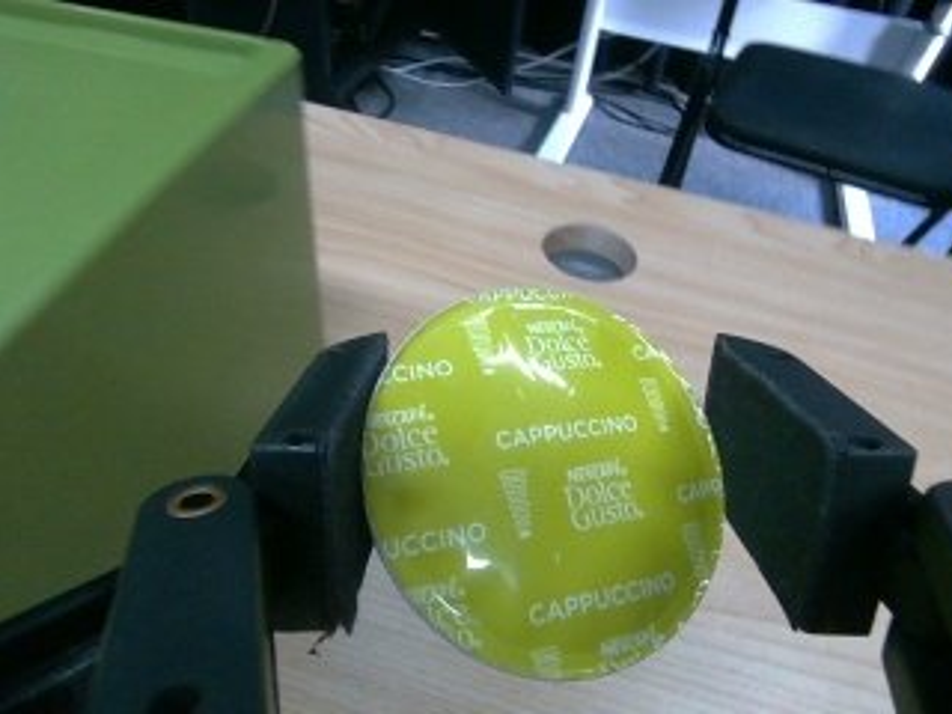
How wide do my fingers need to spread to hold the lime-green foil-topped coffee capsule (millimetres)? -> Around 46 millimetres
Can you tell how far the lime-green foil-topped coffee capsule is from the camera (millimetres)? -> Around 77 millimetres
